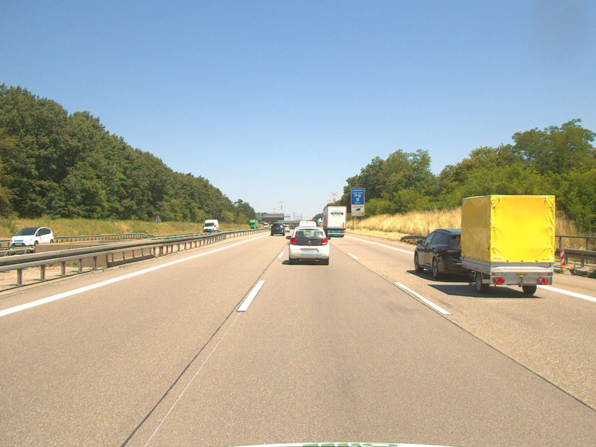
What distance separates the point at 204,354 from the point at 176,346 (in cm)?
71

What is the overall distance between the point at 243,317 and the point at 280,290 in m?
4.32

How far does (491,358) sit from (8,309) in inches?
332

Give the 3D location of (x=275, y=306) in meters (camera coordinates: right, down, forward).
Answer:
(-0.44, 1.50, 11.45)

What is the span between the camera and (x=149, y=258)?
26354 mm

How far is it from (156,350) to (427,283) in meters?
10.6

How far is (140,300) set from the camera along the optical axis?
12264 mm

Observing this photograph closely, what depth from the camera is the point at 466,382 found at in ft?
19.6

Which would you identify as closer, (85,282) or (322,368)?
(322,368)

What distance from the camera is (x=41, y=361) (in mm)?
6719

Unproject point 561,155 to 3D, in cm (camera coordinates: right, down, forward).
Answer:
(2502, -620, 5632)

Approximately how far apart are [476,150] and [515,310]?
70377mm

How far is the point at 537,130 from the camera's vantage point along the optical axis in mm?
64447

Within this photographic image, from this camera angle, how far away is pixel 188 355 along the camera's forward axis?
23.6 ft

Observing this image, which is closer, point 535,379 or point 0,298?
point 535,379

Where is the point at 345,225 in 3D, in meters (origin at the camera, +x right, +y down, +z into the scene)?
(6.22, 0.20, 79.12)

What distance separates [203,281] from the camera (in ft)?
53.6

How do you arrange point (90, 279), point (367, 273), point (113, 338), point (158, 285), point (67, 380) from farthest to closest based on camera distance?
point (367, 273) → point (90, 279) → point (158, 285) → point (113, 338) → point (67, 380)

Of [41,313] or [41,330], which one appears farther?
[41,313]

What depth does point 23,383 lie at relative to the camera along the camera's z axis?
19.3ft

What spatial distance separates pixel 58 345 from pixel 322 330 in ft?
11.7

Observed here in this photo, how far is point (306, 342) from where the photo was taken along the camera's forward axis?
26.2 feet

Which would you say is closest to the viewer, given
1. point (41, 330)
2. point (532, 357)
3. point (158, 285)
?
point (532, 357)
